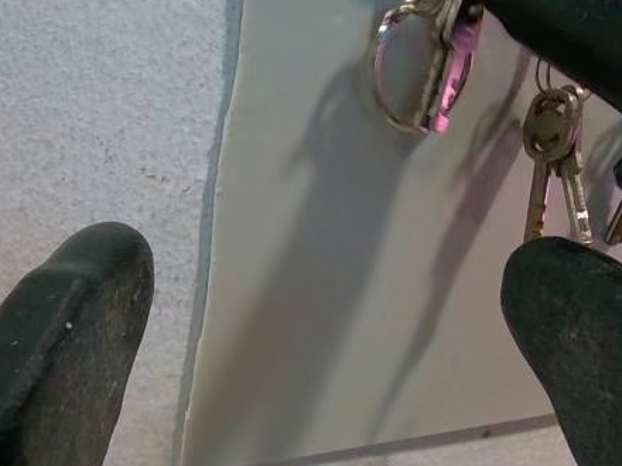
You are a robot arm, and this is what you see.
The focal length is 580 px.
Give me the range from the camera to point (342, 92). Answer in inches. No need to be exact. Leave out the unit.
7
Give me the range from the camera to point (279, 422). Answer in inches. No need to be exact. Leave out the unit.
8
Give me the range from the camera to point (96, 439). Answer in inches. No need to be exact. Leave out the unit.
3
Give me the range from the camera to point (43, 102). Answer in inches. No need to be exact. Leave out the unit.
5
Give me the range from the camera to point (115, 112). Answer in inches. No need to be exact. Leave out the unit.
6
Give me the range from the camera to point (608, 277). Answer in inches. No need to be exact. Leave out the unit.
3
